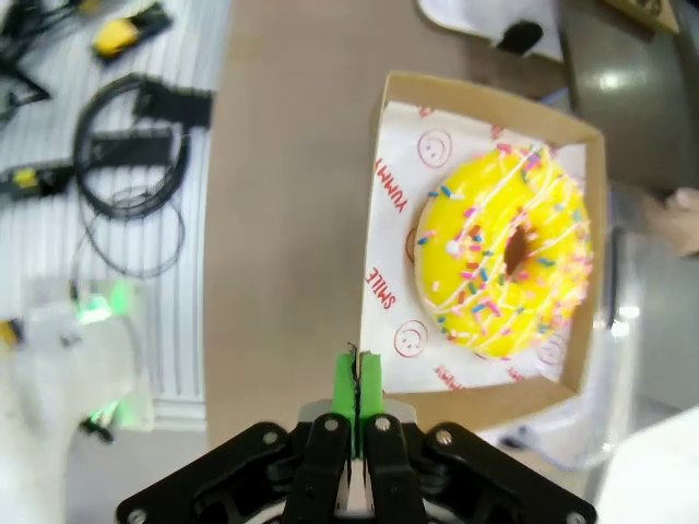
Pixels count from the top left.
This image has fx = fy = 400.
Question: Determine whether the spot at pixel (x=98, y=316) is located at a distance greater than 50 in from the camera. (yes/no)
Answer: No.

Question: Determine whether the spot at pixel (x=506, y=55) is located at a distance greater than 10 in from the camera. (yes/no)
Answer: Yes.

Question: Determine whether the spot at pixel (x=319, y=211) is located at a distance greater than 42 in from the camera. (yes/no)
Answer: No.

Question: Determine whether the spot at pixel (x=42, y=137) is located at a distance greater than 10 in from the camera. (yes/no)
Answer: Yes.

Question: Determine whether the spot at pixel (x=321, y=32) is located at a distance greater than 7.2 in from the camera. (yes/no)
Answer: Yes.

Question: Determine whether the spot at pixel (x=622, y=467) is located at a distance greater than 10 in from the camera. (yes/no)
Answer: Yes.

